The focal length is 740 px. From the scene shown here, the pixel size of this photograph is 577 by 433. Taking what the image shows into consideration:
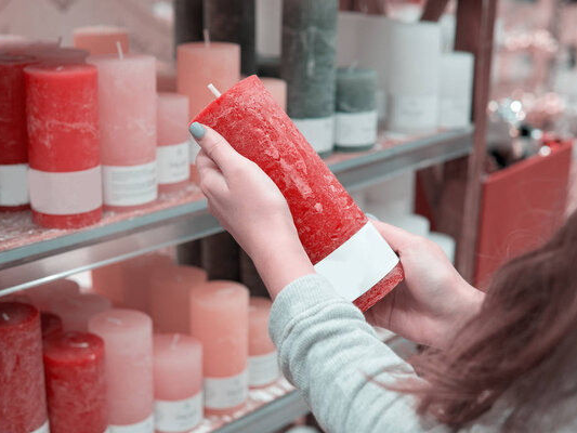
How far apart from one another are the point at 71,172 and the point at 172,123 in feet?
0.60

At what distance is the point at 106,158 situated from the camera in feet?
3.09

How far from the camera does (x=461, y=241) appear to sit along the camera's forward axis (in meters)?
1.62

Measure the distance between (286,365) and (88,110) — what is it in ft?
1.30

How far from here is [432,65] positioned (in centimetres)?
134

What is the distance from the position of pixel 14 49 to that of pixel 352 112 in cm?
52

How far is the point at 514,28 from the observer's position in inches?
105

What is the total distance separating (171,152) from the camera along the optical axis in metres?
1.02

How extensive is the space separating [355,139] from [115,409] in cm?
57

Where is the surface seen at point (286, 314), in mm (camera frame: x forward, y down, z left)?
(685, 91, 2)

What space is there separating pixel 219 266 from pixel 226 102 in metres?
0.75

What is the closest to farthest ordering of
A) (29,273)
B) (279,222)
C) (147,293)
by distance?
(279,222) < (29,273) < (147,293)

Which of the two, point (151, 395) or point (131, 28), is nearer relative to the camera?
point (151, 395)

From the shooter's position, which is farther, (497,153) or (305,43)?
(497,153)

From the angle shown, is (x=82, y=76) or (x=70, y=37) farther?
(x=70, y=37)

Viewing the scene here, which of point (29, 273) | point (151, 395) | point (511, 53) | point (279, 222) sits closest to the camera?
point (279, 222)

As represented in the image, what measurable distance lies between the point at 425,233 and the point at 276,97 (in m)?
0.57

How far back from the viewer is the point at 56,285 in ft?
3.83

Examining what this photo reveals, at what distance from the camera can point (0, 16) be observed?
4.43 feet

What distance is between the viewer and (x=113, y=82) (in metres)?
0.92

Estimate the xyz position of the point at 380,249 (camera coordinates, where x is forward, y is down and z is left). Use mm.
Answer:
(790, 35, -98)

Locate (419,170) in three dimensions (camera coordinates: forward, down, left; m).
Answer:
(1.68, -0.10, -0.30)

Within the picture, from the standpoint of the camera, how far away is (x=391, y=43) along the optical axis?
1.34 meters
